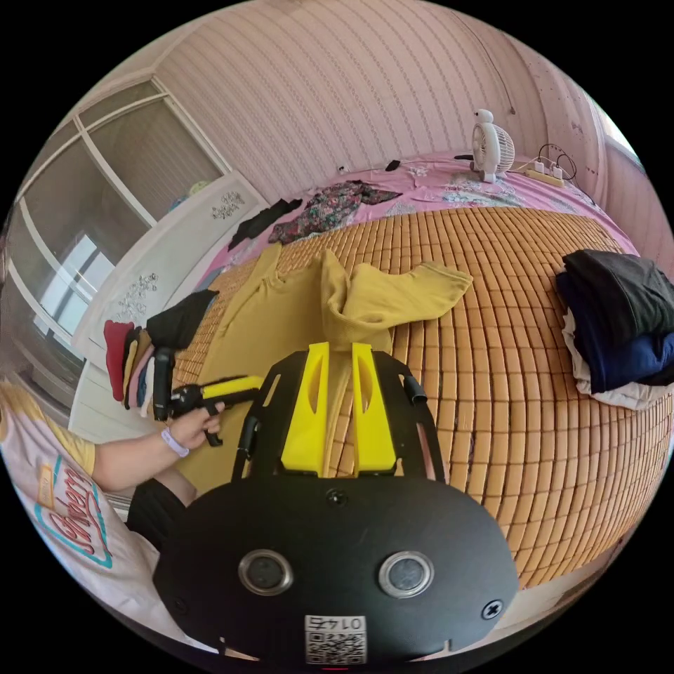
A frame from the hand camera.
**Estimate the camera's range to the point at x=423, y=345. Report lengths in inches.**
roughly 11 in

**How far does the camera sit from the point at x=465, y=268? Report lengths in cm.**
roughly 33 cm

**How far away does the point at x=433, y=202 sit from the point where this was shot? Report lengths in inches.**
roughly 20 in

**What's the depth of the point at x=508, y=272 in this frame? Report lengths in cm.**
roughly 28 cm

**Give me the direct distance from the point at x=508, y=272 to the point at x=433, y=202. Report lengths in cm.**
roughly 41 cm

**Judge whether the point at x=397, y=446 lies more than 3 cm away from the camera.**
yes

